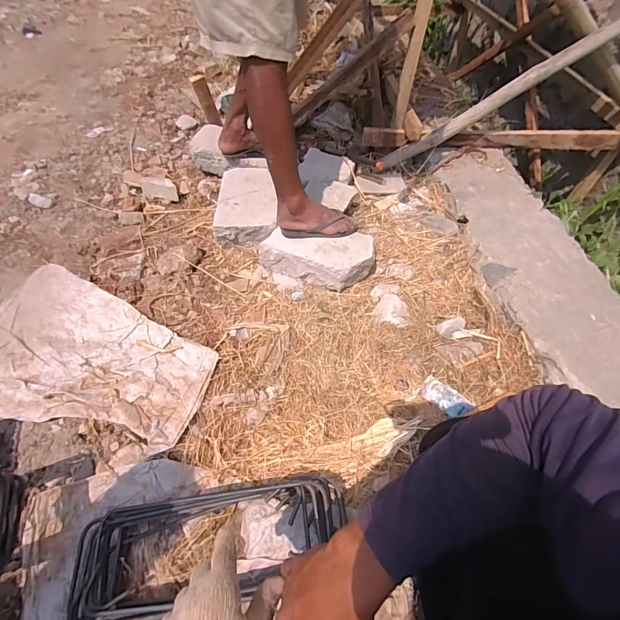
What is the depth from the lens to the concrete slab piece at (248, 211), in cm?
120.3
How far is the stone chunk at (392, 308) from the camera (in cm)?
98.3
